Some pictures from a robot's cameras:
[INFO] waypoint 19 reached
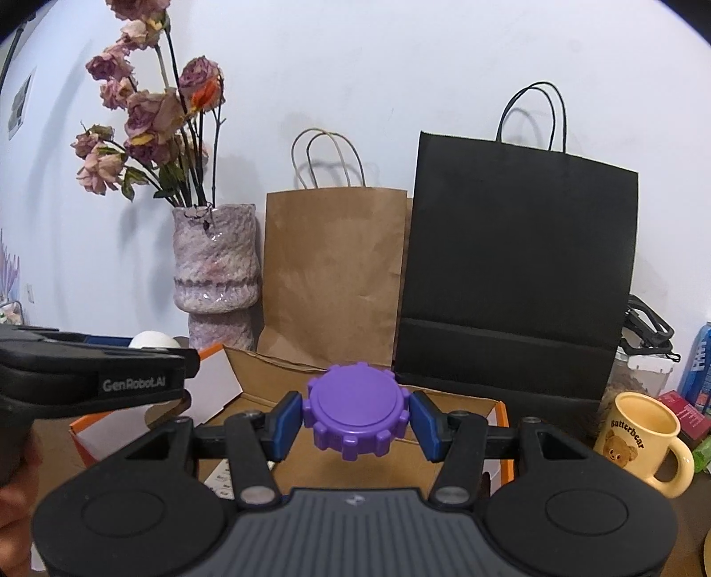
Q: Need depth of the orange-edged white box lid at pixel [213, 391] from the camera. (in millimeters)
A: 355 mm
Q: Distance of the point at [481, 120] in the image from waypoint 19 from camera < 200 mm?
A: no
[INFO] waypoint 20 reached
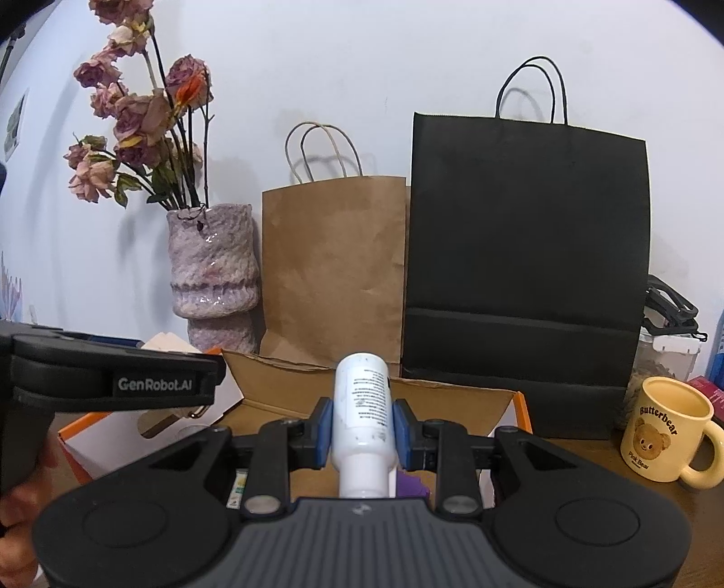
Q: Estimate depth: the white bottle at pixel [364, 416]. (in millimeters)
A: 121 mm
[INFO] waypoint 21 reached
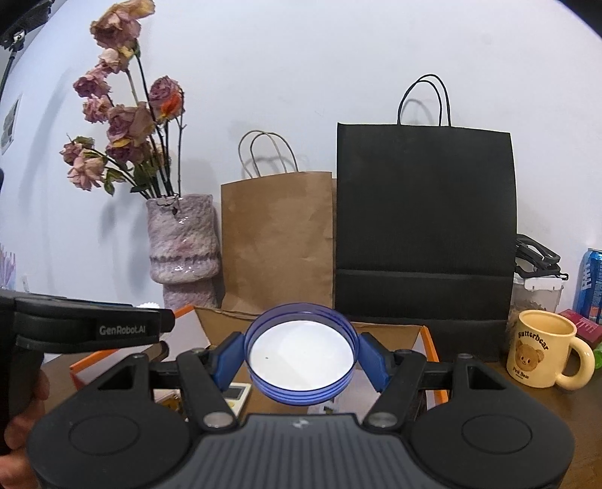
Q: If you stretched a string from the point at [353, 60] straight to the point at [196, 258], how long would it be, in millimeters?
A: 450 mm
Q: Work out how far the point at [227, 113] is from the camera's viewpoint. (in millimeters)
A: 475 mm
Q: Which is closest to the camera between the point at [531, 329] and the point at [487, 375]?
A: the point at [487, 375]
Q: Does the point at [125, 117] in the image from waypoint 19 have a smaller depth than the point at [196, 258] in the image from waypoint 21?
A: no
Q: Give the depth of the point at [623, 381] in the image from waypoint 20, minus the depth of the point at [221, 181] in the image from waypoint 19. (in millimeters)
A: -218 mm
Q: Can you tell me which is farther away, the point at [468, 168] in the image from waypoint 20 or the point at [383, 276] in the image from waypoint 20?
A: the point at [383, 276] in the image from waypoint 20
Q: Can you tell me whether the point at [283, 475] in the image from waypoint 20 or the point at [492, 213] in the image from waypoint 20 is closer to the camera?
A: the point at [283, 475] in the image from waypoint 20
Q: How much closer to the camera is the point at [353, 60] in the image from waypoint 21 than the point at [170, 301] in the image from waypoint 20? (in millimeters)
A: 196 mm
